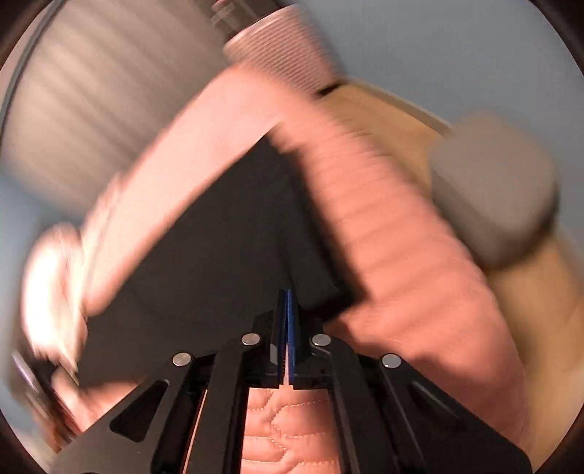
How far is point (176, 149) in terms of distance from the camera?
0.587 metres

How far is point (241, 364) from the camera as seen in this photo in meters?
0.065

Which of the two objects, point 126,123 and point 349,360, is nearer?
point 349,360

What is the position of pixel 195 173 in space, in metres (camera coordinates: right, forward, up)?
(-0.165, 0.359, 0.113)

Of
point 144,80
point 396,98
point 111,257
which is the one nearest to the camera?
point 111,257

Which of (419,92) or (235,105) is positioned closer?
(235,105)

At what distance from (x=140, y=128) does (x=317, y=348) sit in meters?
1.758

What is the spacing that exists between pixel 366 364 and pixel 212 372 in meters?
0.053

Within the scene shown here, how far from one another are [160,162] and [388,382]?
85.0 cm

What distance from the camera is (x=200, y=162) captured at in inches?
14.74

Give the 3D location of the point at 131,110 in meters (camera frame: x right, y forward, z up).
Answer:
(-1.100, 1.077, 0.885)

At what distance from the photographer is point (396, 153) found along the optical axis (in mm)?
761

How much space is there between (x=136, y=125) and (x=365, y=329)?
69.48 inches

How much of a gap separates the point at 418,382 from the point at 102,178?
2.146m

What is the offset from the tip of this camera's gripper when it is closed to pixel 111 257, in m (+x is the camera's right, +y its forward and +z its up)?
(-0.579, 0.431, -0.027)

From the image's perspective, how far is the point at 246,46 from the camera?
0.849 metres

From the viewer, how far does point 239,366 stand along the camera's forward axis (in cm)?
6.3

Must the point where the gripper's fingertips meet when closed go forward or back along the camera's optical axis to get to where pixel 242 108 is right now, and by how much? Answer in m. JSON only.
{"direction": "forward", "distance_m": 0.271}

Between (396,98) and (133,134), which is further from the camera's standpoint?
(133,134)

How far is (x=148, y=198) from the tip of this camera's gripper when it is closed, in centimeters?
58.4

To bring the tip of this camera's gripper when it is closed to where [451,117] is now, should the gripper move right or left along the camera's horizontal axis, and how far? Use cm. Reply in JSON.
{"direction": "right", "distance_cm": 52.8}

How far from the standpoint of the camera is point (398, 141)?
2.547 ft

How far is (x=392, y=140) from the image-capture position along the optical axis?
0.794 metres

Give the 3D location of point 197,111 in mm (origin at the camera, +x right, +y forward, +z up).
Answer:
(-371, 744, 508)

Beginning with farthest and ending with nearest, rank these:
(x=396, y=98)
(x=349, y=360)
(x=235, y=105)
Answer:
(x=396, y=98) > (x=235, y=105) > (x=349, y=360)

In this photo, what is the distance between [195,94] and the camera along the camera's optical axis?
3.968ft

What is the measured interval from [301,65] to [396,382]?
1362 millimetres
